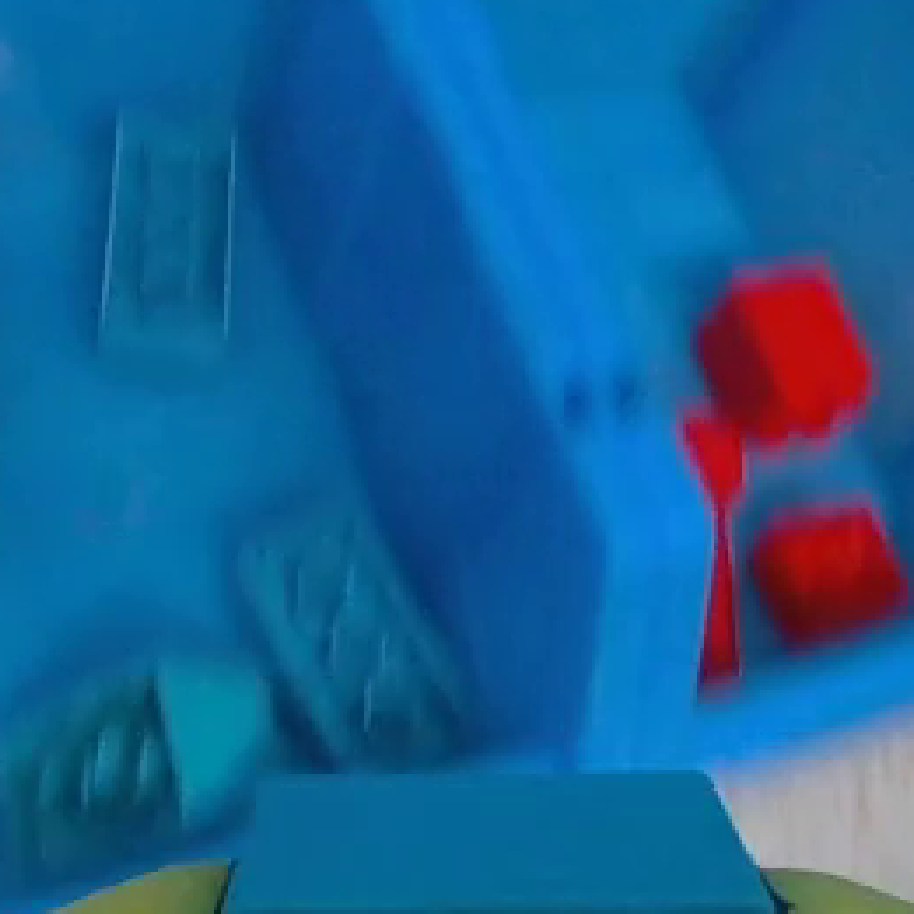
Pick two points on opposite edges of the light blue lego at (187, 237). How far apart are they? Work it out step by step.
True size ≈ 3.0 cm
Endpoints: (111, 232), (230, 240)
Size in pixels = √((230 - 111)² + (240 - 232)²) = 119 px
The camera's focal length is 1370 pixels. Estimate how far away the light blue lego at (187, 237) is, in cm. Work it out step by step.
Depth = focal length × true size / size in pixels = 1370 × 3.0 / 119 = 34.5 cm
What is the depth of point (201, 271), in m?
0.354
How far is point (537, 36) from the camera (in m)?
0.409
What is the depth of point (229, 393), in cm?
35.9
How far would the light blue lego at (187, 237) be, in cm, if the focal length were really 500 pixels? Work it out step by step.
Depth = focal length × true size / size in pixels = 500 × 3.0 / 119 = 12.6 cm
